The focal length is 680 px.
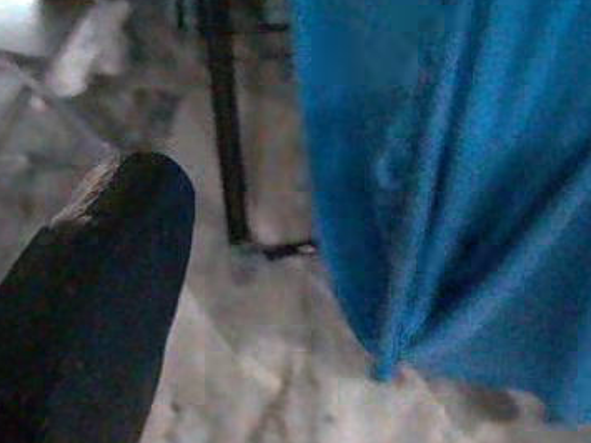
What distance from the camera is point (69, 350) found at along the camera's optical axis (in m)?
0.066

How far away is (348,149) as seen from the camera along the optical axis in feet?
2.062

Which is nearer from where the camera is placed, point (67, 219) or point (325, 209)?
point (67, 219)

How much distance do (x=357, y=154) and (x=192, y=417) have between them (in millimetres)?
470

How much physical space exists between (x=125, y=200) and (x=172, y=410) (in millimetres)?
890

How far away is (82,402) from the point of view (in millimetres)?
69

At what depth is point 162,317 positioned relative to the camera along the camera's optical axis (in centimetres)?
9.2

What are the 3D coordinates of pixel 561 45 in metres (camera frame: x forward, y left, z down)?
(0.493, -0.205, -0.135)

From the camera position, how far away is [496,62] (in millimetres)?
504

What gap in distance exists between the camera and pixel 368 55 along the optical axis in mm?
566

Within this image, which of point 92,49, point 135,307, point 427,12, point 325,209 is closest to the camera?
point 135,307

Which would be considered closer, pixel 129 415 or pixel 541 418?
pixel 129 415

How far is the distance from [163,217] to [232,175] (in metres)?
0.912

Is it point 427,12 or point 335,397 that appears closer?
point 427,12

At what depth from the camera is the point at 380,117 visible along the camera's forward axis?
59.2 cm

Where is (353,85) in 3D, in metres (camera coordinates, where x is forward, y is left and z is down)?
(0.590, -0.052, -0.120)

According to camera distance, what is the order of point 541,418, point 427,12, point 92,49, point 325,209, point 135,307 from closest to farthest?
point 135,307 → point 427,12 → point 325,209 → point 541,418 → point 92,49

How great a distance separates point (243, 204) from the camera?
102.4cm

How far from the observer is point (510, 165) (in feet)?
1.839

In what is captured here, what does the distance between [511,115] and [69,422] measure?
51.7 centimetres

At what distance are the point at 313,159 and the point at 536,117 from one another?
213 millimetres

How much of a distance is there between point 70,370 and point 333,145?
0.573 meters

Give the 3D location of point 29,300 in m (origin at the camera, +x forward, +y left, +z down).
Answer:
(0.068, 0.025, 0.007)
